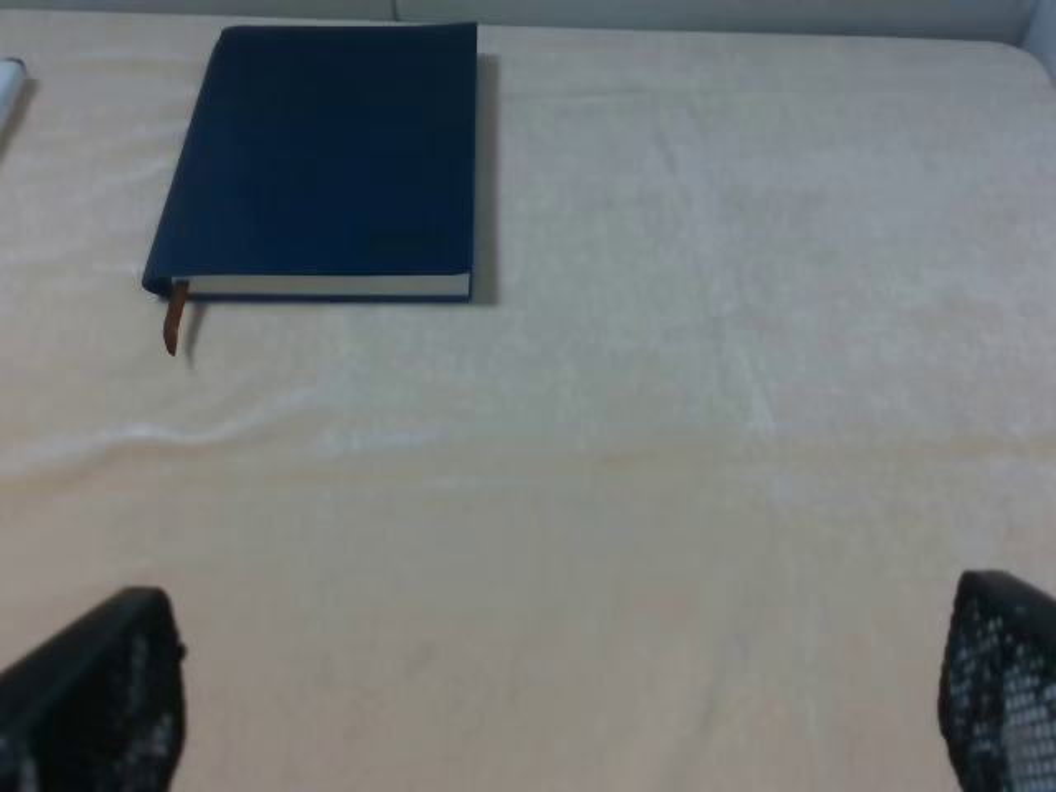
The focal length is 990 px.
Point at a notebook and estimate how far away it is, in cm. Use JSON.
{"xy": [322, 159], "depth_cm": 52.9}
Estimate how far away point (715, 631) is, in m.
0.39
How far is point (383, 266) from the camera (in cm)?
48.1
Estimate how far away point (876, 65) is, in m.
0.63
